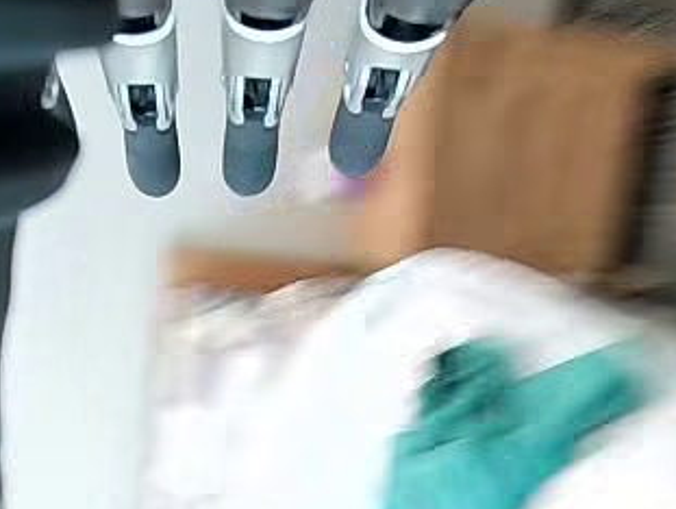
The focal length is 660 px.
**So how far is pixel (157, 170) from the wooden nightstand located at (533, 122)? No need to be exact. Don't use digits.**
Eighty-five centimetres.

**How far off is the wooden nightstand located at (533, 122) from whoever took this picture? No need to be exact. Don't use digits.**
Ninety-seven centimetres.

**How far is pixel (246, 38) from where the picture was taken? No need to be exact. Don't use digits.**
Fourteen centimetres.

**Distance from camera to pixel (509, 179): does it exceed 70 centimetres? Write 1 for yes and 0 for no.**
1

